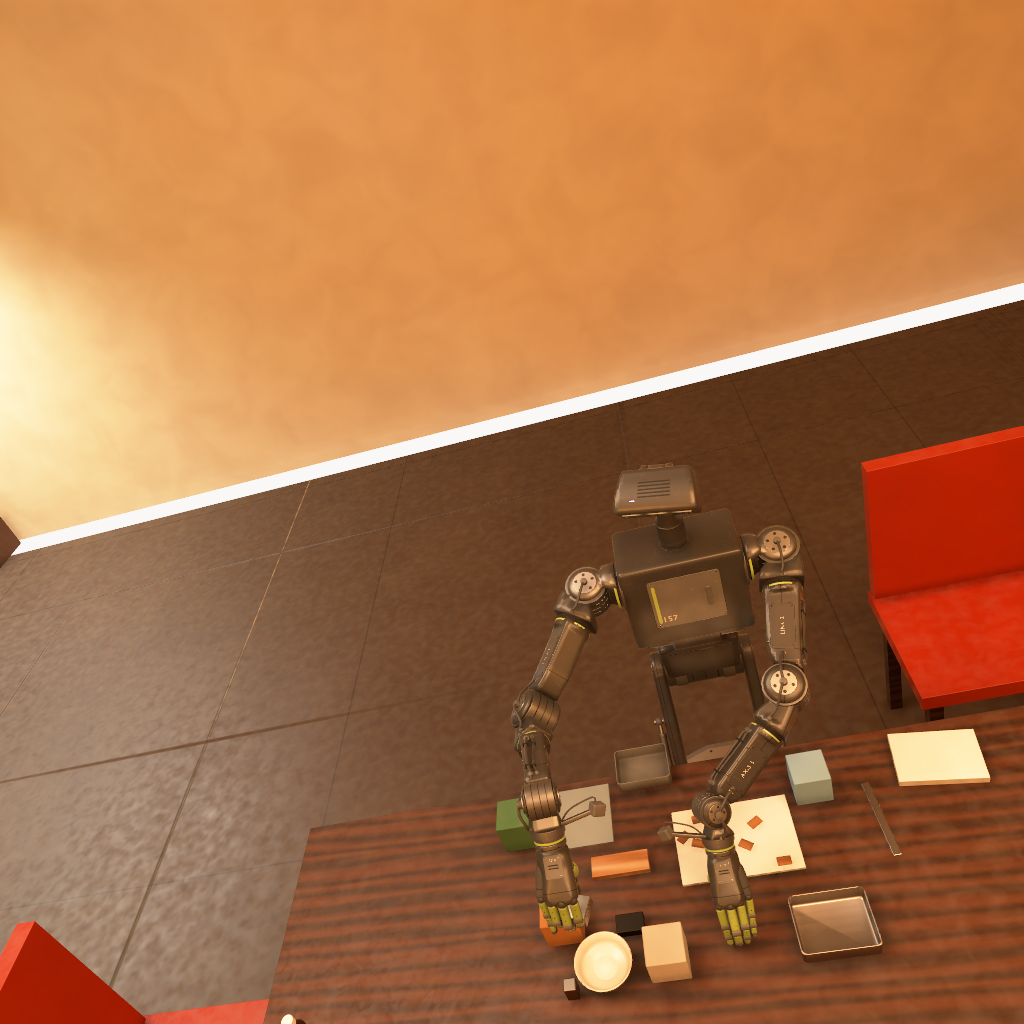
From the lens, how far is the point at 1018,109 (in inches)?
175.19

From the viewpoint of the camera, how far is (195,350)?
5324 millimetres

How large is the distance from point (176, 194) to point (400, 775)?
3.513 metres

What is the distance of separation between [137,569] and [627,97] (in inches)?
158.76

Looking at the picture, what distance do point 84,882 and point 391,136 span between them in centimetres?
388.1

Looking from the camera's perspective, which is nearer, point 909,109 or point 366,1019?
point 366,1019

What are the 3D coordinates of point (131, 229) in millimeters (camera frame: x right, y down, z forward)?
(-2216, -1645, 4892)

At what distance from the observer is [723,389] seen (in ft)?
16.427

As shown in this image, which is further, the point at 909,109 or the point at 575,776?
the point at 909,109

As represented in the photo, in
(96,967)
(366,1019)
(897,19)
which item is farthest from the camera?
(897,19)

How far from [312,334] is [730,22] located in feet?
9.505

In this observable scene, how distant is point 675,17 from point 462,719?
3.588 metres

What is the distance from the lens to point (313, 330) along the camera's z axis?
5.233 metres

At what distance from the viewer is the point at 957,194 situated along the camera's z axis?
4.702 meters

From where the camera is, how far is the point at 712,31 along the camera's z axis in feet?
14.002

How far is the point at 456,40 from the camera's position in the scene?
14.141ft

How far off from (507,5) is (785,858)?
4129 mm

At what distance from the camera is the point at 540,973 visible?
5.735ft

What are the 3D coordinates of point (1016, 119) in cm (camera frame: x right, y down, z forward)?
(268.9, -209.2, 447.8)

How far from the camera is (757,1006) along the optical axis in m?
1.581

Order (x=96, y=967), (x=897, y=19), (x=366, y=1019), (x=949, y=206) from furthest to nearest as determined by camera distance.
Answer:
(x=949, y=206)
(x=897, y=19)
(x=96, y=967)
(x=366, y=1019)

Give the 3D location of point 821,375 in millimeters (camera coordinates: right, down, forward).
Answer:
(1773, -782, 4813)

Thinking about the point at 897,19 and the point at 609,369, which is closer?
the point at 897,19
